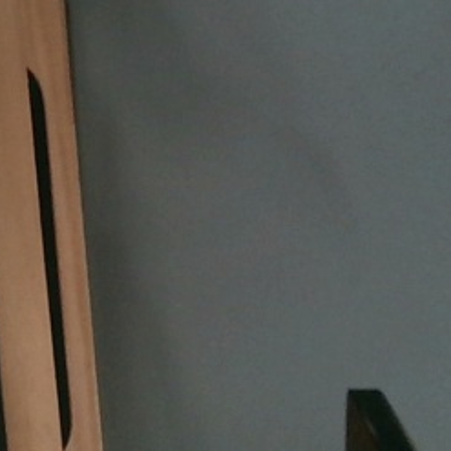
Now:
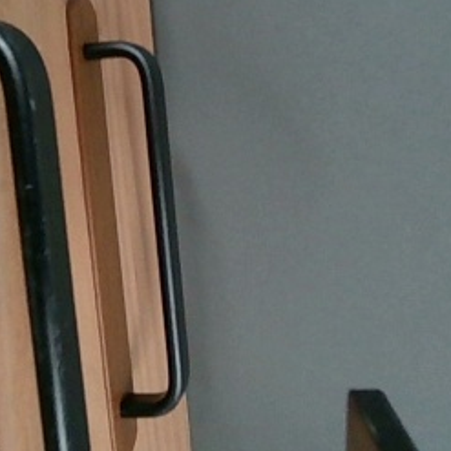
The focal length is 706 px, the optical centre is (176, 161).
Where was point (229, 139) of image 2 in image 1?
[147, 165]
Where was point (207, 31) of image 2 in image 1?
[125, 50]
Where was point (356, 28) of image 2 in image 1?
[281, 48]
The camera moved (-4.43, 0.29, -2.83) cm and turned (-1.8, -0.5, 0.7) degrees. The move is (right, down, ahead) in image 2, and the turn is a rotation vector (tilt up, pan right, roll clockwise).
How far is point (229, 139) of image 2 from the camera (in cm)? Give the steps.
In image 1: (147, 165)
Lens distortion: small
With the camera's turn undone = (147, 165) rotated by (1.8, 0.5, -0.7) degrees = (153, 143)
Shift in x = 153 - 229 = -76 px
Pixels from centre = 153 - 176 = -23 px
Depth = (focal length × move right - pixels from centre × move ahead) / shift = (706 × (-4.43) - (-23) × (-2.83)) / (-76) = (-3127.58 - 65.09) / (-76) = -3192.67 / (-76) = 42.0 cm
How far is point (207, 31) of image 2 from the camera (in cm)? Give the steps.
In image 1: (125, 50)
Lens distortion: small
With the camera's turn undone = (125, 50) rotated by (1.8, 0.5, -0.7) degrees = (129, 28)
Shift in x = 129 - 207 = -78 px
Pixels from centre = 129 - 176 = -47 px
Depth = (focal length × move right - pixels from centre × move ahead) / shift = (706 × (-4.43) - (-47) × (-2.83)) / (-78) = (-3127.58 - 133.01) / (-78) = -3260.59 / (-78) = 41.8 cm
